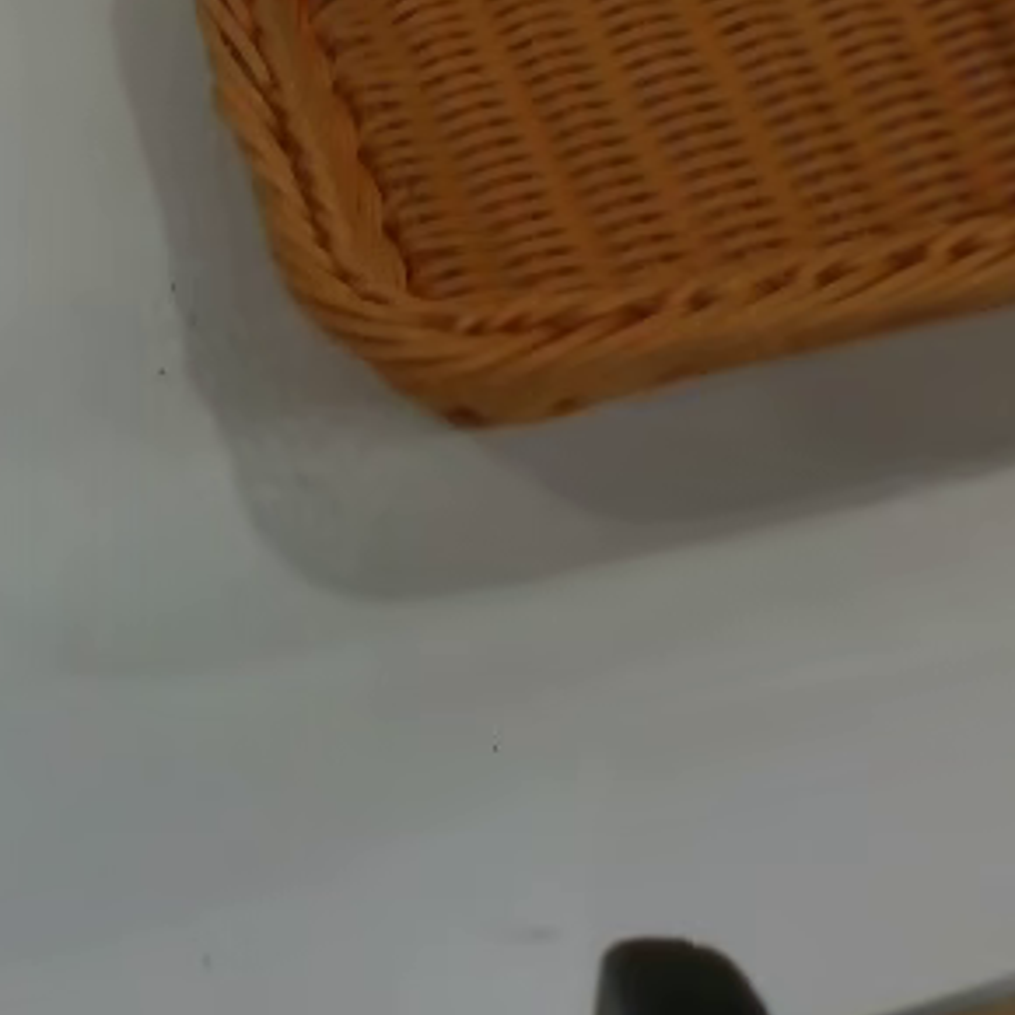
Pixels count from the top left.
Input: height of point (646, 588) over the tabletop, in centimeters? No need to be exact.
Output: Its height is 0cm.
